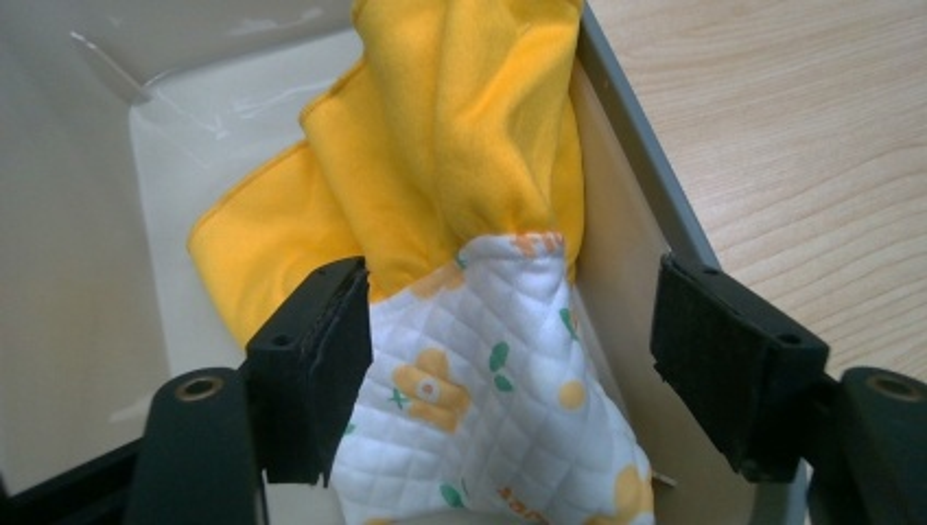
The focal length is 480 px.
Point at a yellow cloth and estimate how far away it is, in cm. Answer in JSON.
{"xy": [433, 165], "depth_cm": 12.6}
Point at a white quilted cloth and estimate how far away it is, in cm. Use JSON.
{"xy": [490, 432], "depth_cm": 13.7}
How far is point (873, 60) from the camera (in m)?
0.247
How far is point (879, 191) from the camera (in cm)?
22.7
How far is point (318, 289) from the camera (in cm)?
8.7
